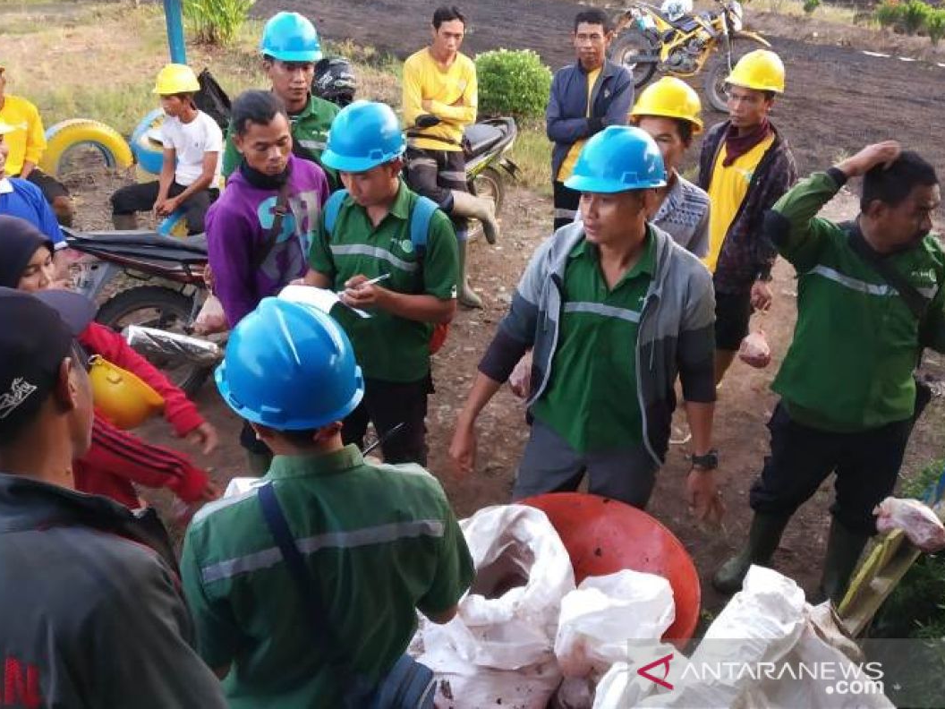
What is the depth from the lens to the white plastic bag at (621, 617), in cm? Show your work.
Edges: (553, 649), (669, 583)
Real span across the view ≈ 33.9 cm
Apparent span = √((669 − 553)² + (649 − 583)²) = 133 px
Focal length ≈ 800 px
Distance = focal length × real span ÷ apparent span = 800 × 33.9 ÷ 133 = 203.9 cm
